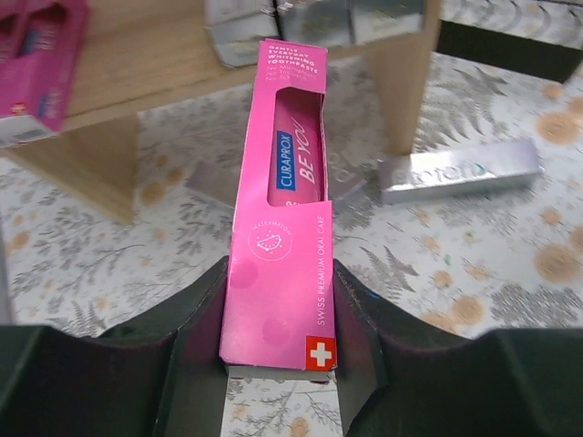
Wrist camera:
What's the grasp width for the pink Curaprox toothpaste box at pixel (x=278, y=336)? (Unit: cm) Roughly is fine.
4 centimetres
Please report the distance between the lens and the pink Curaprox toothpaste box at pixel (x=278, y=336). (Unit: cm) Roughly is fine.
11 centimetres
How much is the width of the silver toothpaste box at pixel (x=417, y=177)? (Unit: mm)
50 millimetres
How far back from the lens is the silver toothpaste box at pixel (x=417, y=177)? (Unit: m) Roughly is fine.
0.40 metres
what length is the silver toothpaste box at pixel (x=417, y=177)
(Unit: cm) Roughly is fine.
17 centimetres
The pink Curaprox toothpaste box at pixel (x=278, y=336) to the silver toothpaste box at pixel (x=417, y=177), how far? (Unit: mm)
340 millimetres
